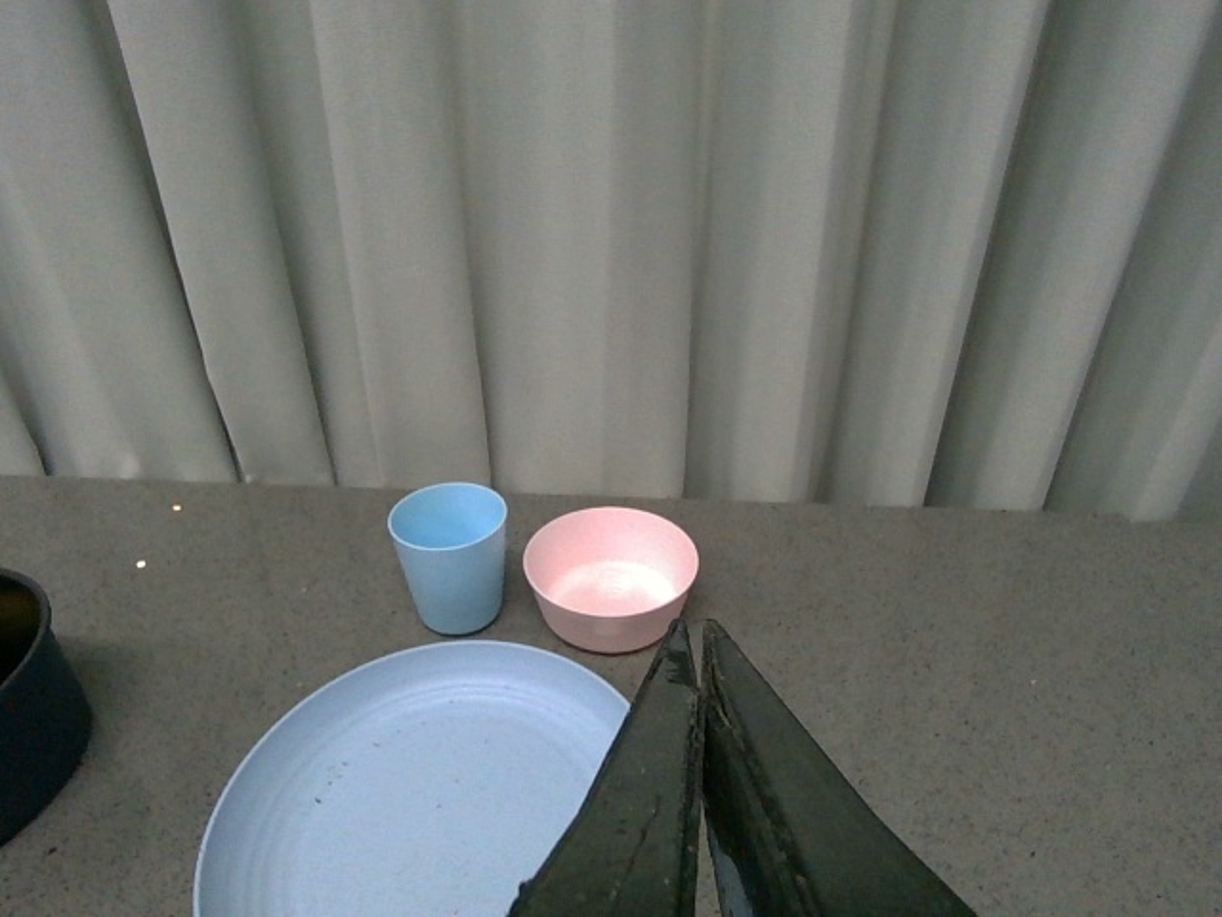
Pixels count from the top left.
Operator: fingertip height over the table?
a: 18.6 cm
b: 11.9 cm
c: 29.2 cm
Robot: c
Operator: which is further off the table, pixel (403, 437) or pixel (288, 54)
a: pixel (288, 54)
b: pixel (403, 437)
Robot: a
